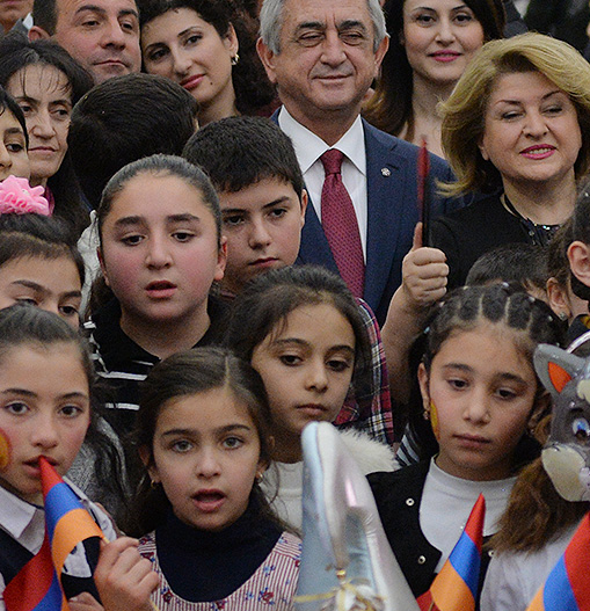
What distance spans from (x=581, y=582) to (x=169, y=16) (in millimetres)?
4710

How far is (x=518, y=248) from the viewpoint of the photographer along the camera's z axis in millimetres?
7328

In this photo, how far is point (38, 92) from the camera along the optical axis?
868cm

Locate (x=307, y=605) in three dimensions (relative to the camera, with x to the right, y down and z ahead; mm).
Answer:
(15, 355, 4281)

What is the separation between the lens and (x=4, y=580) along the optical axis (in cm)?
563

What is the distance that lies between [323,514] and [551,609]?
920mm

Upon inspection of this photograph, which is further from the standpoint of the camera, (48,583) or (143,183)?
(143,183)

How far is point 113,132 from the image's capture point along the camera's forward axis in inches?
329

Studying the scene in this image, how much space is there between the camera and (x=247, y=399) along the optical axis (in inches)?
242

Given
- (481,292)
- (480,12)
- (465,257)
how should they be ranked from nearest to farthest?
1. (481,292)
2. (465,257)
3. (480,12)

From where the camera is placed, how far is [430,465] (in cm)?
641

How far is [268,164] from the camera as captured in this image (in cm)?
758

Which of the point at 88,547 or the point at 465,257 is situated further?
the point at 465,257

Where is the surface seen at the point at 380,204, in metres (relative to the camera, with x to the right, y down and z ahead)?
(0.20, -0.23, 8.29)

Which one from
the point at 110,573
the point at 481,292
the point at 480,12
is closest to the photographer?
the point at 110,573

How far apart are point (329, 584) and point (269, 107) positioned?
6193 millimetres

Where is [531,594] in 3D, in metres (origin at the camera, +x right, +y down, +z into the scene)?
(0.37, 0.45, 5.70)

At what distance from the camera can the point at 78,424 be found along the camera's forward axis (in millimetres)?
5984

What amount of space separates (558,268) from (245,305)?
64cm

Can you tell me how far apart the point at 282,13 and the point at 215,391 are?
2.70 meters

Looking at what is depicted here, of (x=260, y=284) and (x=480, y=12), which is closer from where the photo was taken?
(x=260, y=284)

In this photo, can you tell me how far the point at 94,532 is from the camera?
528 cm

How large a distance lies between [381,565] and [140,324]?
275cm
